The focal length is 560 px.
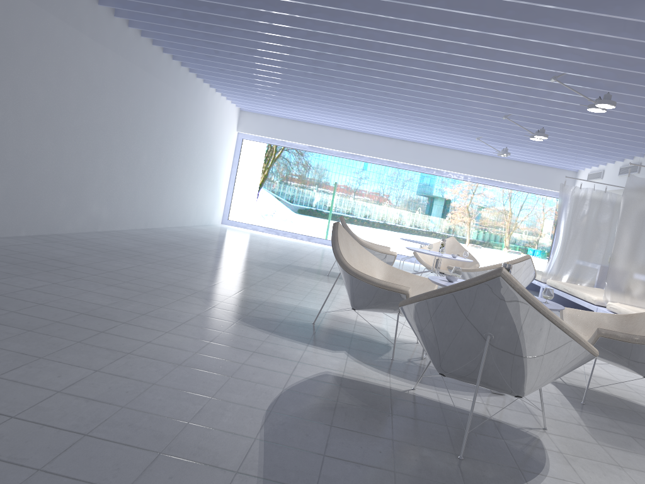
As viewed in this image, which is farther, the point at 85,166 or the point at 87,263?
the point at 85,166

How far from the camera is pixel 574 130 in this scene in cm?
745

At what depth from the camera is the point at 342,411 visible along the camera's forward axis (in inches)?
95.3

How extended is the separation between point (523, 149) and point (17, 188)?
315 inches

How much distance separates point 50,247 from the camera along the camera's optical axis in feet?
16.6

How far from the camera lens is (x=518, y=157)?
10.9 metres

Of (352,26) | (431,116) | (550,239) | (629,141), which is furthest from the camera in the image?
(550,239)

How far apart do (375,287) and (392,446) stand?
1352mm

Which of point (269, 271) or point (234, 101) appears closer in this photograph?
point (269, 271)

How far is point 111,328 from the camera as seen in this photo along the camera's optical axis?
297 cm

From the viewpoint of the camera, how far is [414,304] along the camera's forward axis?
2454mm

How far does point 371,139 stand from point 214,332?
884 cm

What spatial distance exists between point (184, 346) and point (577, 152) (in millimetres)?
8153

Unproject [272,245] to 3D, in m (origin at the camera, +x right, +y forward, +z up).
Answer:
(-0.85, 9.46, -0.06)

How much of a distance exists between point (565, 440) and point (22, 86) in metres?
5.04

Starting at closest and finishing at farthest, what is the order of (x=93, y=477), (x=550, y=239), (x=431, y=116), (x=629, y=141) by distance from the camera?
(x=93, y=477)
(x=629, y=141)
(x=431, y=116)
(x=550, y=239)

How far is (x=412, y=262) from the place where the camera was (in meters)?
11.7

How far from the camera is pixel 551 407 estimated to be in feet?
10.2

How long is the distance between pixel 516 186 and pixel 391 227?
10.2ft

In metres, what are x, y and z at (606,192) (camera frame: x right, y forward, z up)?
(4.31, 8.48, 0.75)

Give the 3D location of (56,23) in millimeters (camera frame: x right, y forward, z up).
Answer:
(-2504, 5256, 2060)

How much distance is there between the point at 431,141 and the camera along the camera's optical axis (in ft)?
36.3

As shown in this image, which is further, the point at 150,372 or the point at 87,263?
the point at 87,263
